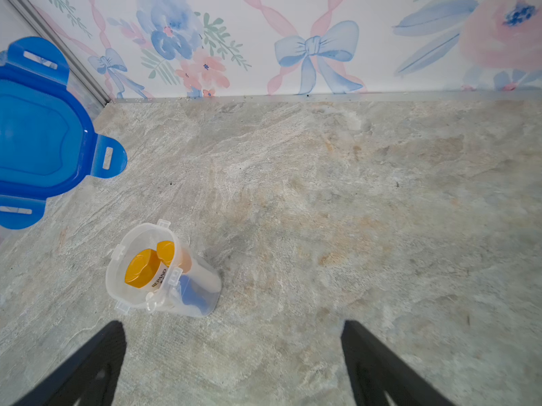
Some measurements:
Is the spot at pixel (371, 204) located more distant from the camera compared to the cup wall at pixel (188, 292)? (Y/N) Y
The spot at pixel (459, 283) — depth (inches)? 11.6in
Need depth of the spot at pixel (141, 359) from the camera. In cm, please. 29.8cm
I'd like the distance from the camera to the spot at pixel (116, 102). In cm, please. 65.1cm
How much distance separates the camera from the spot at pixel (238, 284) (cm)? 32.9cm
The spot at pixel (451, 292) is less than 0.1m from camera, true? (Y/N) N
